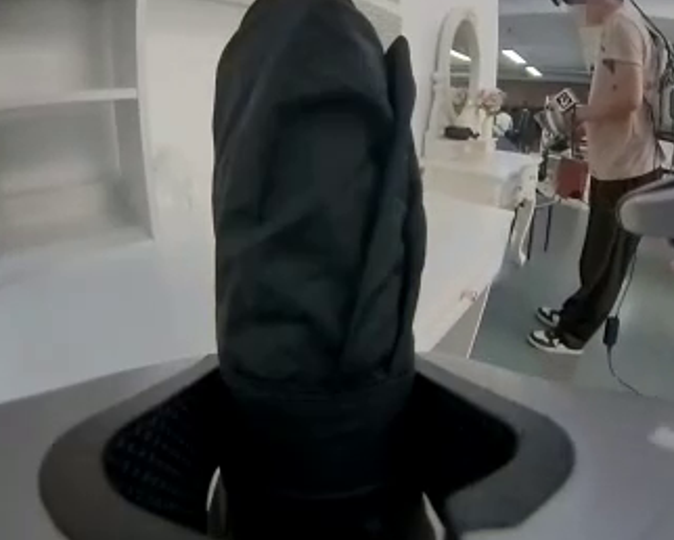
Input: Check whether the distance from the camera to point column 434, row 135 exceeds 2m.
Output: no
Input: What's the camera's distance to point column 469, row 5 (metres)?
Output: 1.486m
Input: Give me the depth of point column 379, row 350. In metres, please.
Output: 0.086m
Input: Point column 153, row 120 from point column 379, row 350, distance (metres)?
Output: 0.730m
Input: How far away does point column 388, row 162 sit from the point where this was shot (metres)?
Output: 0.083m
